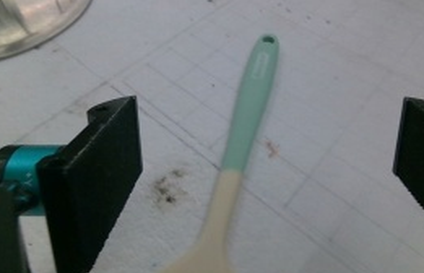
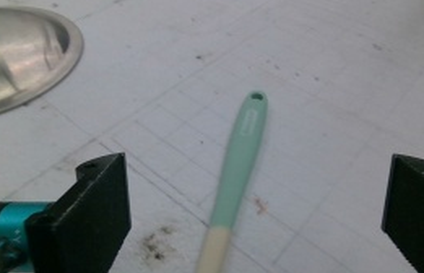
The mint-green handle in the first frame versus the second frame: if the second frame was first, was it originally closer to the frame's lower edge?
yes
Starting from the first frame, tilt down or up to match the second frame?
up
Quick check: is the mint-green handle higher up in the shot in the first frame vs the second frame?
yes
